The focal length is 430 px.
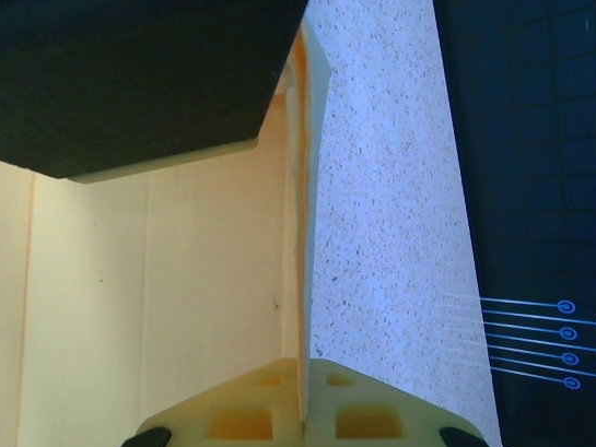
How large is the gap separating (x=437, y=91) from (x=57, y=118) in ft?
1.326

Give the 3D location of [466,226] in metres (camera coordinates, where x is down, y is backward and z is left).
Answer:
(0.004, -0.473, -0.186)

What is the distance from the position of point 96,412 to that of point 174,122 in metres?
0.138

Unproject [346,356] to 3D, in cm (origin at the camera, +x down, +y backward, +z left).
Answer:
(9.0, -28.9, -3.2)

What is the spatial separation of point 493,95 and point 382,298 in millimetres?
251

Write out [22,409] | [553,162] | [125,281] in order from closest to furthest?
[22,409] < [125,281] < [553,162]

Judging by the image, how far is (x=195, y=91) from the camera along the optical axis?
0.061 metres

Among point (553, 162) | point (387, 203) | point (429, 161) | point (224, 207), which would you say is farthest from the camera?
point (553, 162)

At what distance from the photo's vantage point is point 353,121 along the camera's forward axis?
29.5 cm

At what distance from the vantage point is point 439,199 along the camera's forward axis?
1.358 feet

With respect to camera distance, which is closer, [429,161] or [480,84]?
[429,161]

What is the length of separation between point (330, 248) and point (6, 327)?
18.1cm

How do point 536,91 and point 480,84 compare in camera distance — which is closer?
point 536,91

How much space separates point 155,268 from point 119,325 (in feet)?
0.087

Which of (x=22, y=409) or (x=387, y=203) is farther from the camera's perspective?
(x=387, y=203)

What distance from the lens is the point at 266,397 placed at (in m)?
0.073

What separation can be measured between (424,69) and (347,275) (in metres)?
0.217

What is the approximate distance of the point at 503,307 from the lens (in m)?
0.528

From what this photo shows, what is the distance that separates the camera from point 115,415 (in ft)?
0.544

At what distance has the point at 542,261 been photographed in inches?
18.67

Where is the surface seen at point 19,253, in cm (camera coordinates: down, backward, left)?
(1.0, -13.9, 9.2)

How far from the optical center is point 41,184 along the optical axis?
0.144m

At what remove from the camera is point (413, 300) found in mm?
371
